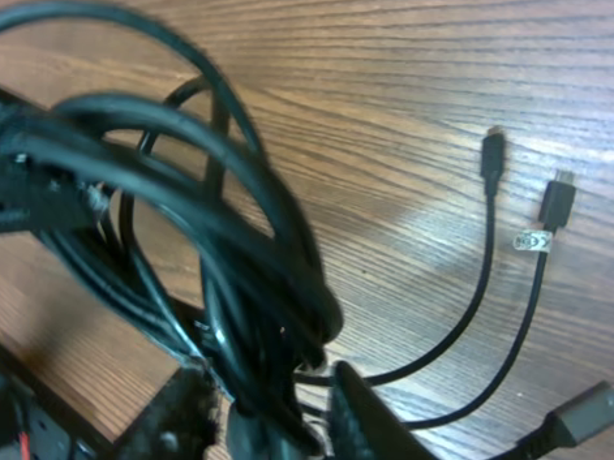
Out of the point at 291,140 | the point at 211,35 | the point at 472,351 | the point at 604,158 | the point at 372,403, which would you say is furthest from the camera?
the point at 211,35

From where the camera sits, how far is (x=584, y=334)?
23.7 centimetres

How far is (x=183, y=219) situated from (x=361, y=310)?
0.229m

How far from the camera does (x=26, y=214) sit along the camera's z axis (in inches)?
3.58

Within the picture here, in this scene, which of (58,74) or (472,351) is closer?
(472,351)

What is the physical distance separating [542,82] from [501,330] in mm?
142

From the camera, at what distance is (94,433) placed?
1.385 ft

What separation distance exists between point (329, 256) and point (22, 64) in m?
0.451

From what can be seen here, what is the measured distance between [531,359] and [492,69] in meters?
0.168

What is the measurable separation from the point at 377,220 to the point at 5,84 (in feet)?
1.648

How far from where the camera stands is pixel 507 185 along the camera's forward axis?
25.1cm

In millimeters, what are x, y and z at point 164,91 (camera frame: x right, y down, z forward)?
(-128, -125, 371)

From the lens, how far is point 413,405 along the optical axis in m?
0.279

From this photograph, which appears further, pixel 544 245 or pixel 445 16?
pixel 445 16

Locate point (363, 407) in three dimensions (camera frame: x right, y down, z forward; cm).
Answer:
(0.9, 3.0, 7.2)

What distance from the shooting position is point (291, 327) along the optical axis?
9.5cm

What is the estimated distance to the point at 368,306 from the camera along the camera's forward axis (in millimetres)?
291

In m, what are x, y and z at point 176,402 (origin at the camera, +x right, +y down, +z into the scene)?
(-0.023, 0.030, 0.071)

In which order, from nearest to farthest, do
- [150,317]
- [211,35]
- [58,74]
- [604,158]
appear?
1. [150,317]
2. [604,158]
3. [211,35]
4. [58,74]

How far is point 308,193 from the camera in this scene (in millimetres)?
309

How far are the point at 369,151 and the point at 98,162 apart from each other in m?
0.231

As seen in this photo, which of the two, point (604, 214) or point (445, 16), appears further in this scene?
point (445, 16)

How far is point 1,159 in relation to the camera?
0.080 metres
